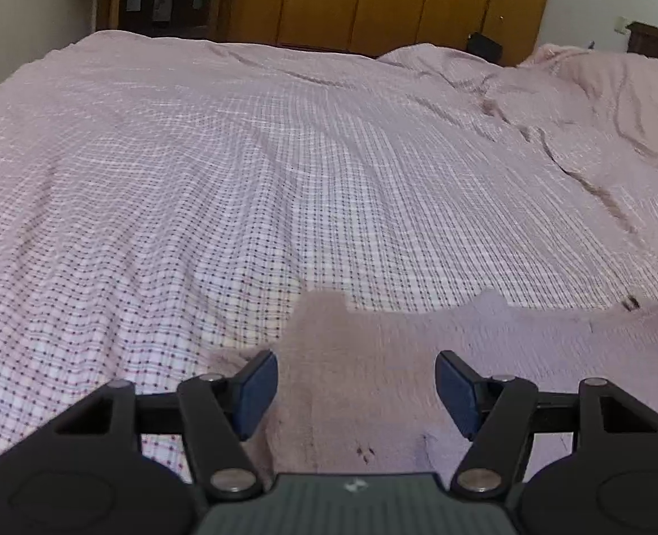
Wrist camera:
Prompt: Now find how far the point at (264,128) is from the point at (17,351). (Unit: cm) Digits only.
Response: 40.0

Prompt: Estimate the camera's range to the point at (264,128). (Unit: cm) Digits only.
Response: 51.1

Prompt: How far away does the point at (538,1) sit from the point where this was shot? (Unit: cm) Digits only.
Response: 232.9

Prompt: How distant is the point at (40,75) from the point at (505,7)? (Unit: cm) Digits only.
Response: 288.4

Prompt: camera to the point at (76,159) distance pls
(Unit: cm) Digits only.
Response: 37.9

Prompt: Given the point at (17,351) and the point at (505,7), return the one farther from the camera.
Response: point at (505,7)

